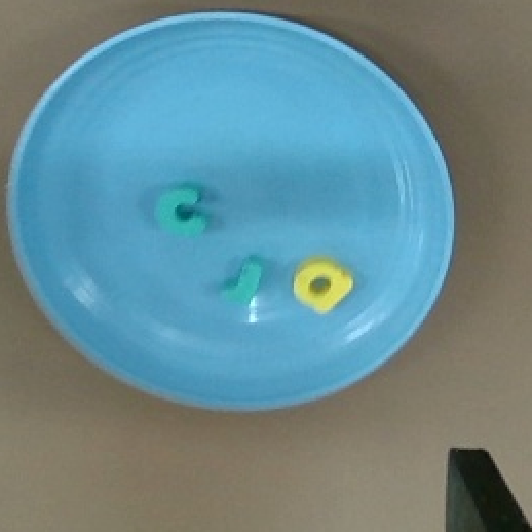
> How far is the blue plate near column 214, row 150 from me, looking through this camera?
about 14.3 in
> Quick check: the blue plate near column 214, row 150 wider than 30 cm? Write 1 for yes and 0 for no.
0
